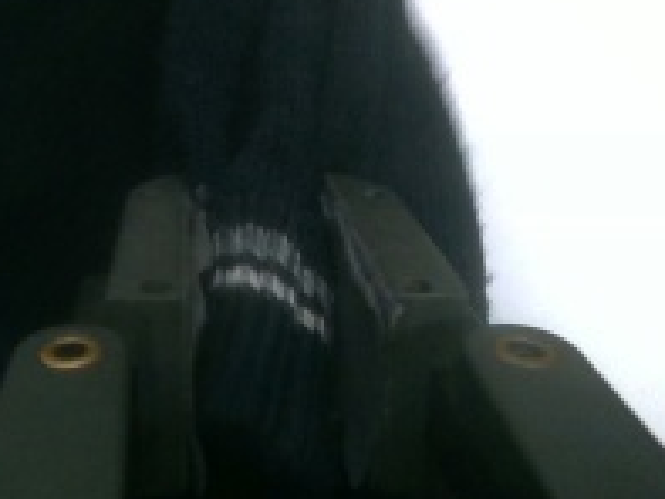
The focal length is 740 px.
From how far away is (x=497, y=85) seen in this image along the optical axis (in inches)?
9.44

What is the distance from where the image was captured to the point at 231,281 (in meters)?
0.091

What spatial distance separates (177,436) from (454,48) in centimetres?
19.3

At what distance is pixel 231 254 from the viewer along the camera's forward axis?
0.306ft

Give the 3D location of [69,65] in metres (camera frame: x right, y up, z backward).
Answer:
(-0.047, 0.033, -0.123)

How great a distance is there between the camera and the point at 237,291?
0.091 meters

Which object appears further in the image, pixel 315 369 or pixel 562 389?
pixel 315 369

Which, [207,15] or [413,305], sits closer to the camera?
[413,305]

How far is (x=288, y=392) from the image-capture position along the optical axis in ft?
0.293

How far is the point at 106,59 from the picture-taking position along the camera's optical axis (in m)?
0.127

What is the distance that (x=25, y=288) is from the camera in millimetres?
133

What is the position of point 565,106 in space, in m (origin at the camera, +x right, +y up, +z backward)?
(0.070, 0.045, -0.241)

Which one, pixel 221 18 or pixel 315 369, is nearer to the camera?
pixel 315 369

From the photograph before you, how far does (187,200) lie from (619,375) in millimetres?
143

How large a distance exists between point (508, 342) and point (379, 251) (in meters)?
0.018

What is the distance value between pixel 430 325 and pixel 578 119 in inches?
7.05

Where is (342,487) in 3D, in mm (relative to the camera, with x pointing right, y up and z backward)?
(1, -29, -93)

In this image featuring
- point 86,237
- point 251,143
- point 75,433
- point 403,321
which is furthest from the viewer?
point 86,237

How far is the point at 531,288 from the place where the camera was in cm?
21.1

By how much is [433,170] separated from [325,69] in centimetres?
2.4

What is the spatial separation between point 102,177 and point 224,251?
2.12 inches

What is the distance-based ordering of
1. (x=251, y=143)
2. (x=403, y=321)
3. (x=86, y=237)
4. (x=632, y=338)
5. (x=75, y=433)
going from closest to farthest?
1. (x=75, y=433)
2. (x=403, y=321)
3. (x=251, y=143)
4. (x=86, y=237)
5. (x=632, y=338)

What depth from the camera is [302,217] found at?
0.333ft
